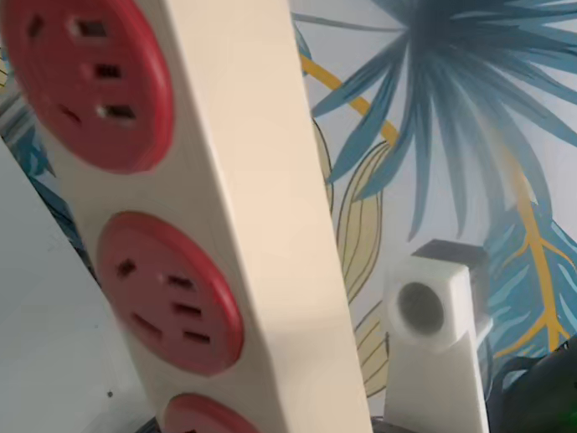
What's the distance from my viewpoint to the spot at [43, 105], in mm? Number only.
112
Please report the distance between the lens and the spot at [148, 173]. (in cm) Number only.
10.9
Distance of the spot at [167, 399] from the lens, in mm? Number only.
147
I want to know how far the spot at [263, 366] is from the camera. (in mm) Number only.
121
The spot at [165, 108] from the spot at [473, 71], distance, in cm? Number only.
52.8
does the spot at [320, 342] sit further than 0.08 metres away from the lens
Yes.
